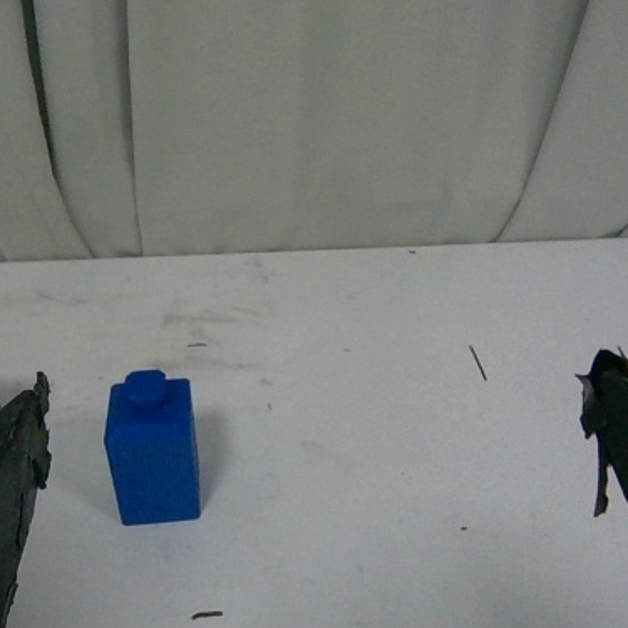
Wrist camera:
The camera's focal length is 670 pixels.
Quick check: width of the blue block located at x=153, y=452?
46 mm.
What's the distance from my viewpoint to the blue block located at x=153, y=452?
349 mm.
